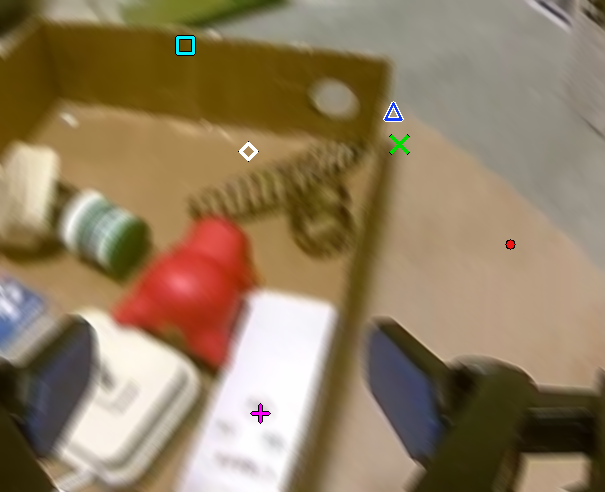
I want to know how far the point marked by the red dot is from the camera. Around 0.34 meters
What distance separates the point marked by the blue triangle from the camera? Around 0.40 meters
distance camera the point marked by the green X Around 0.39 meters
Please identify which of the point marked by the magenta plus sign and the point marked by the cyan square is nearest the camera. The point marked by the magenta plus sign
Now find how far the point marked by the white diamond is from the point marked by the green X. Around 0.09 meters
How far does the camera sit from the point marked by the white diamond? Around 0.38 meters
